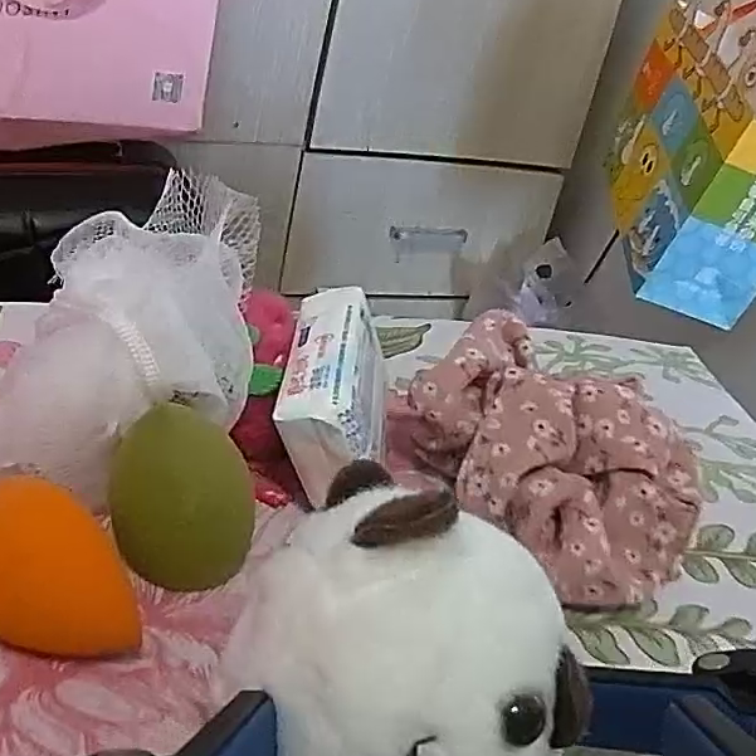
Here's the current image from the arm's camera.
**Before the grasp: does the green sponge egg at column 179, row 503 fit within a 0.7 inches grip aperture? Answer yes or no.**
no

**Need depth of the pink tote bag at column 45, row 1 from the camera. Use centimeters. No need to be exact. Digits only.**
66

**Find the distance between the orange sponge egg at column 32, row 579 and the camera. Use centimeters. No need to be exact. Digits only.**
20

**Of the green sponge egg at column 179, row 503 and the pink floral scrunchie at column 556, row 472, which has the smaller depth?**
green sponge egg

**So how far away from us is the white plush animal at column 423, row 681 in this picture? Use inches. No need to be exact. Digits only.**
6

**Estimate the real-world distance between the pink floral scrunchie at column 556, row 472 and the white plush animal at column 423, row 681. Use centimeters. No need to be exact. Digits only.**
13

